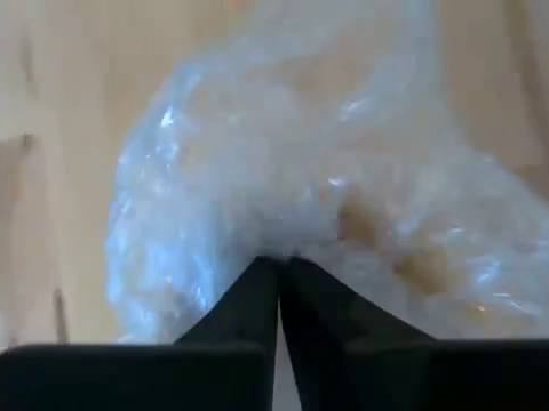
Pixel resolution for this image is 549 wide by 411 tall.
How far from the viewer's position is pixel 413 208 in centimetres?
19.3

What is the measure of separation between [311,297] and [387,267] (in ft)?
0.415

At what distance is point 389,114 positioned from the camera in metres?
0.200

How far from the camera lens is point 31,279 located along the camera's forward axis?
20.2cm

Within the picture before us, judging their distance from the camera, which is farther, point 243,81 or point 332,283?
point 243,81

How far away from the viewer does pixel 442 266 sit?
0.628 feet

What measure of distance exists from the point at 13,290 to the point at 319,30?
22.9 centimetres

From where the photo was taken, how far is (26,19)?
0.716ft

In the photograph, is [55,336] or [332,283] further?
[55,336]

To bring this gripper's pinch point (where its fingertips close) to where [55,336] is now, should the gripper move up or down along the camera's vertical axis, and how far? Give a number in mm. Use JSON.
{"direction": "down", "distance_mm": 55}

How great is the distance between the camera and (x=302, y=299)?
80 millimetres

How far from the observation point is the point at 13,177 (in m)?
0.209

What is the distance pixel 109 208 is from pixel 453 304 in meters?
0.189

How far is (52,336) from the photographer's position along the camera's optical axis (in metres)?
0.199

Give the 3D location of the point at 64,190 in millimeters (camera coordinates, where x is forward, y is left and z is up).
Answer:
(206, 122, 9)

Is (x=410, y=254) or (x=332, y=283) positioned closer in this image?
(x=332, y=283)

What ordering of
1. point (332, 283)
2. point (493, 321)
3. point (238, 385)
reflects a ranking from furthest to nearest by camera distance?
point (493, 321), point (332, 283), point (238, 385)

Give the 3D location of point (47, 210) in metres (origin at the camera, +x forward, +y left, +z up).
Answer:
(0.206, 0.133, -0.003)

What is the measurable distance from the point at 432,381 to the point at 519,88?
206 mm

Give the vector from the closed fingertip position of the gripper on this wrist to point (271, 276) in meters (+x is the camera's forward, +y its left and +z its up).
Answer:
(-0.024, 0.002, 0.003)

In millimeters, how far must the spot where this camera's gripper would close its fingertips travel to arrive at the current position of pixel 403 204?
107

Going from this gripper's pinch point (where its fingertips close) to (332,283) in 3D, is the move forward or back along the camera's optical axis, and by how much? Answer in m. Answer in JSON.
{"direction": "back", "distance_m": 0.027}

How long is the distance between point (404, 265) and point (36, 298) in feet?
0.668

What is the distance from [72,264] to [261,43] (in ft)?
0.539

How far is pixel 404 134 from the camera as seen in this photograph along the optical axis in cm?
19.8

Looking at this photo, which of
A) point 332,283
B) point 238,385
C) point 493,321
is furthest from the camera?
point 493,321

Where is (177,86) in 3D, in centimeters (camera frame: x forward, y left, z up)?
(20.7, 5.5, 6.8)
